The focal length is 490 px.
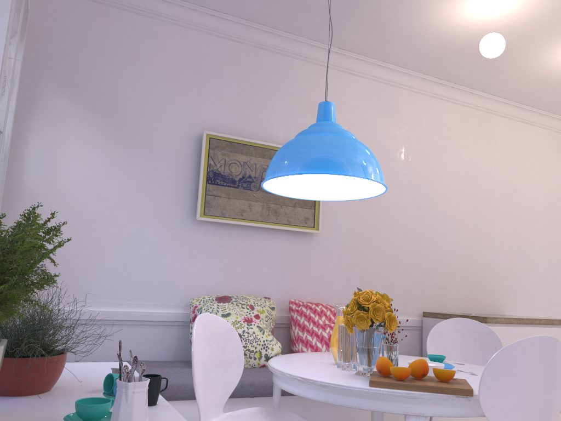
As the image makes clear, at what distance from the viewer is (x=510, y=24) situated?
3.52 meters

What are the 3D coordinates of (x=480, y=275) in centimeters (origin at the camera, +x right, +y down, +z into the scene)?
(183, 59, 445)

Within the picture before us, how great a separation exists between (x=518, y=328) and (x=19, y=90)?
12.4 feet

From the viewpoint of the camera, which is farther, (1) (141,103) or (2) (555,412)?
(1) (141,103)

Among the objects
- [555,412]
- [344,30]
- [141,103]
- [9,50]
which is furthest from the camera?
[344,30]

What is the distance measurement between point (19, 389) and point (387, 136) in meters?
3.46

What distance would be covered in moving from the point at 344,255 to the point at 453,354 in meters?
1.17

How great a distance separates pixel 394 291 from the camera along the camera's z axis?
400 centimetres

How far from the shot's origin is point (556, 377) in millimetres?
1692

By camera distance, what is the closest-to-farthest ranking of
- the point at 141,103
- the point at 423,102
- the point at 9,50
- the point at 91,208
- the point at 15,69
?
the point at 9,50 → the point at 15,69 → the point at 91,208 → the point at 141,103 → the point at 423,102

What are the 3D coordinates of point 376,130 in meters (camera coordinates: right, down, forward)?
(0.82, -0.68, 4.14)

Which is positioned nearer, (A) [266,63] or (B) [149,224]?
(B) [149,224]

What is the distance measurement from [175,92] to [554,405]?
9.28 ft

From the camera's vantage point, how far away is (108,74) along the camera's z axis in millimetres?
3208

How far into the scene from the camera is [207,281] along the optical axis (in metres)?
3.32

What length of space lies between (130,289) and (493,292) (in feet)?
10.7

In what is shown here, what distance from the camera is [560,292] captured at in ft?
16.1

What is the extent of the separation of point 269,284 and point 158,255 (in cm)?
83

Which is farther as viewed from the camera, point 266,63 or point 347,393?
point 266,63

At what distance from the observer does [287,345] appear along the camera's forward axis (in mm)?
3520

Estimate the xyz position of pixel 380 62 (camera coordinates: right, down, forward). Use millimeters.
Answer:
(854, -1266, 4150)

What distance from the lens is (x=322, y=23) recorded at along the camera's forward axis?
11.9ft

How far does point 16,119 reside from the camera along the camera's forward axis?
2934mm
